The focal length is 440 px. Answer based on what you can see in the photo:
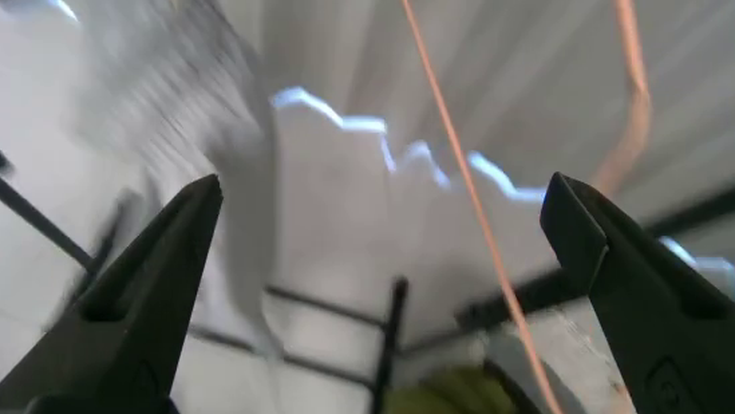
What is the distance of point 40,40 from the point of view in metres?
1.178

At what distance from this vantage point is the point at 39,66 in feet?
3.763

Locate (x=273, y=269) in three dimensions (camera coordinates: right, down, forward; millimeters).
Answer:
(-237, 157, 1084)

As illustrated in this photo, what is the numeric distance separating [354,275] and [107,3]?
1.021 meters

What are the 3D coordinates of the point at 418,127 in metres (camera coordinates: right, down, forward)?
(0.135, -0.215, 1.172)

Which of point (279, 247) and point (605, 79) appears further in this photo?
point (279, 247)

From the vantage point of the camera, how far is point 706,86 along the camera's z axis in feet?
2.809

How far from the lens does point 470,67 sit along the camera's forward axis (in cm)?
98.2

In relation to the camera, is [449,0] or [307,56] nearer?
[449,0]

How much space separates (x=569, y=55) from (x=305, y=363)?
2.874 ft

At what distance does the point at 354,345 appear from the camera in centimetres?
104.7

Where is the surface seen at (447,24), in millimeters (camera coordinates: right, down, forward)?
(167, -383, 904)

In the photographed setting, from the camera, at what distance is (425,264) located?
1184mm

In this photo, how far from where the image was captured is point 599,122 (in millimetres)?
1025

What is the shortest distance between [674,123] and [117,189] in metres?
1.309

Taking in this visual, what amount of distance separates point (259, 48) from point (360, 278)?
0.668m

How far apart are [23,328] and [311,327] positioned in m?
0.623

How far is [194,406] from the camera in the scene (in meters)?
0.922

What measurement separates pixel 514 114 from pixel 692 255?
2.510 feet

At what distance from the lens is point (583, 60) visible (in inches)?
35.21
